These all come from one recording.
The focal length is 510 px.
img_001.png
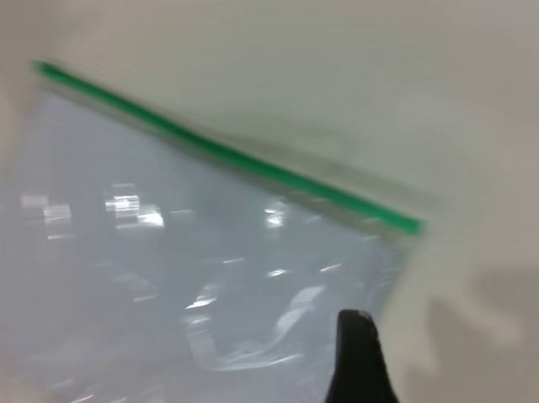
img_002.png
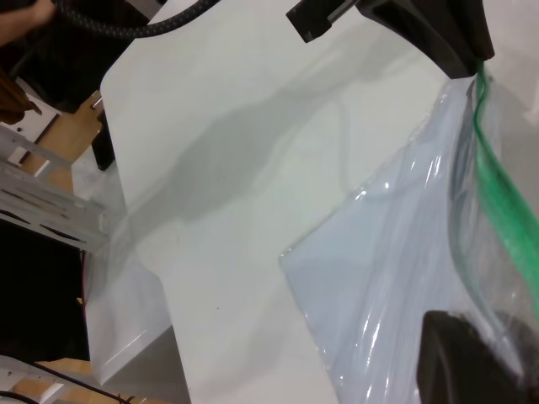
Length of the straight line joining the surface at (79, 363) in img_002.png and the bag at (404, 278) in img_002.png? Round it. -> Just about 41 inches.
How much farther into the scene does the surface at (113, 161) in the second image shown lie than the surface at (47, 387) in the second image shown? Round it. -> That's about 16 inches.
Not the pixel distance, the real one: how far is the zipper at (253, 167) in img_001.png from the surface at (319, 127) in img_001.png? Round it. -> 2 inches or so.
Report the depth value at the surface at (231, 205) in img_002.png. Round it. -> I'd say 20 inches.
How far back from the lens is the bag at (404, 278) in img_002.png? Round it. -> The camera is 13 inches from the bag at (404, 278) in img_002.png.
